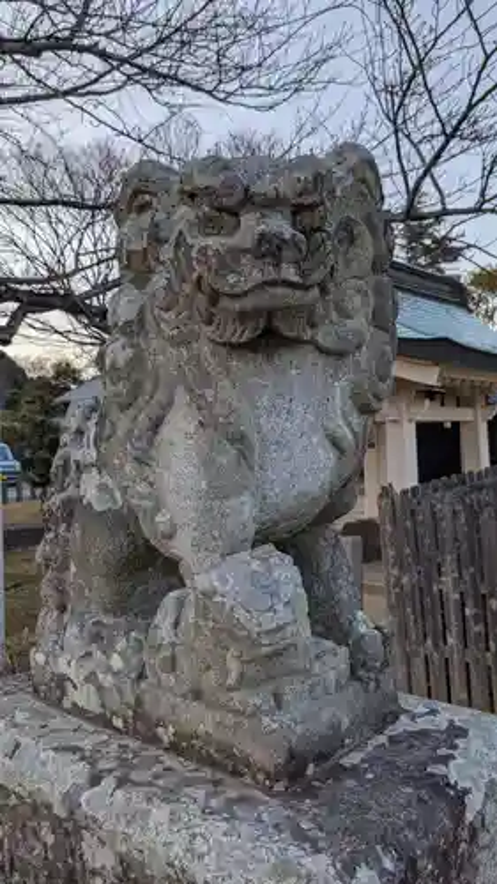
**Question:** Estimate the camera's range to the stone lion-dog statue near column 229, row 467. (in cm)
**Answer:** Roughly 140.4 cm.

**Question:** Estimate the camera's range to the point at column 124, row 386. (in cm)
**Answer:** Roughly 149.2 cm.

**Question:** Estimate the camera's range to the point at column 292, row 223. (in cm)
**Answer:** Roughly 135.9 cm.

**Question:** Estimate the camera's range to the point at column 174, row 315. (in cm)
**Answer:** Roughly 142.3 cm.

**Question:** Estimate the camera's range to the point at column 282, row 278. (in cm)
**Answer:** Roughly 133.1 cm.

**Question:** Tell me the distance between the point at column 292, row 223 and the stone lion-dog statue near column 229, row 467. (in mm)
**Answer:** Around 331 mm, point to point.

